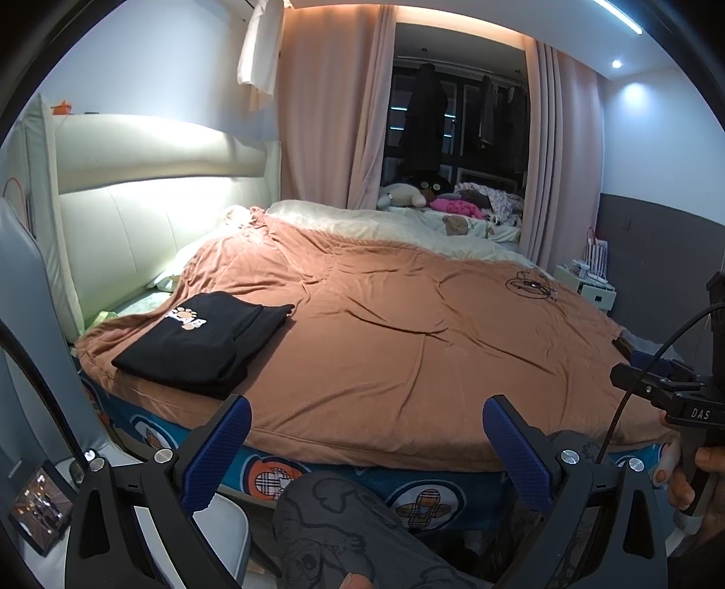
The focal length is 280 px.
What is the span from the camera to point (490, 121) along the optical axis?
1773mm

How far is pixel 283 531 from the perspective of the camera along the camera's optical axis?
0.235 metres

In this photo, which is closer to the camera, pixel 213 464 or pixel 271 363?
pixel 213 464

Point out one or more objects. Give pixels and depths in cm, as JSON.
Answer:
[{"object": "cream headboard", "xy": [150, 218], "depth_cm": 71.0}, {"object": "black garment", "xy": [204, 342], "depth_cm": 47.8}, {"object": "brown blanket", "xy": [408, 326], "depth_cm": 69.6}]

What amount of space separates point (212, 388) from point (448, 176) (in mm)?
2931

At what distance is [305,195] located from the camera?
187.4 centimetres

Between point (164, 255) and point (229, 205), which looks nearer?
point (164, 255)

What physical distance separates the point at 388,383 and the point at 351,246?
934 mm

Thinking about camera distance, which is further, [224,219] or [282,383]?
[224,219]

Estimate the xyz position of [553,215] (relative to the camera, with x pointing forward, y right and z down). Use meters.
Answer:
(1.654, 1.421, -0.740)

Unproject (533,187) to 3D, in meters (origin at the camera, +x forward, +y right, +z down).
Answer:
(1.619, 1.239, -0.930)

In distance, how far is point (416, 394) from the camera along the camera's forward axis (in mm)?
460

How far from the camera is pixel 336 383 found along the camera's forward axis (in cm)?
46.8

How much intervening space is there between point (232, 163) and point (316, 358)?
1.334 m

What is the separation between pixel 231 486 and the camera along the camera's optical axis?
0.422 m

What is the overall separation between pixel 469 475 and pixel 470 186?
2.188m

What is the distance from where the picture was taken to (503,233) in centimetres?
189.9

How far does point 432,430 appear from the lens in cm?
38.6
